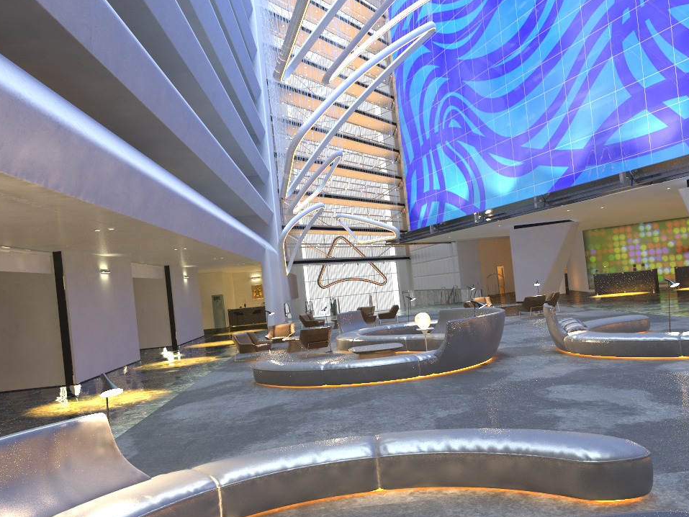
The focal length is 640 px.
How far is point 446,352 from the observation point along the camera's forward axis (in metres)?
11.6

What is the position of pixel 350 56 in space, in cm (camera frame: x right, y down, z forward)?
(24, -738, 2364)

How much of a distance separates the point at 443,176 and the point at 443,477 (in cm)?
3338

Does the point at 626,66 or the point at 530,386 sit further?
the point at 626,66

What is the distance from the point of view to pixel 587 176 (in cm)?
2592

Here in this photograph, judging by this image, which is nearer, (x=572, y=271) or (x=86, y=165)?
(x=86, y=165)

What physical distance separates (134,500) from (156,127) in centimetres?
1481

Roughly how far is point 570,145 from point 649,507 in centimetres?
2429

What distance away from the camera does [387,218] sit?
5853 centimetres

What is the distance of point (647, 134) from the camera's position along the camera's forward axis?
22.8 metres

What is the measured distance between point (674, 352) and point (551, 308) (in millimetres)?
2633

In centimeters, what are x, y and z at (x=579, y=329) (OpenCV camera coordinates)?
(478, 144, 1289)

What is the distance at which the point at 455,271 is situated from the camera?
1890 inches

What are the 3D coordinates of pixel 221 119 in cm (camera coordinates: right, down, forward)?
(-468, -529, 2452)

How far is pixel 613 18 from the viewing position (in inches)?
945

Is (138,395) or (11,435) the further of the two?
(138,395)

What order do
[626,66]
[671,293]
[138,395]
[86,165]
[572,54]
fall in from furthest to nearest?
1. [671,293]
2. [572,54]
3. [626,66]
4. [138,395]
5. [86,165]

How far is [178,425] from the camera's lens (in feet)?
30.8

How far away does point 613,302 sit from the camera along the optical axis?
26.4 m

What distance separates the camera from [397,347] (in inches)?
536

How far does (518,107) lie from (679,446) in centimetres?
2616

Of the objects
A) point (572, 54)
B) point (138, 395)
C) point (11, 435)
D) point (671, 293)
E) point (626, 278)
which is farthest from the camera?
point (626, 278)

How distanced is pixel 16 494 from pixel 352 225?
49060 mm
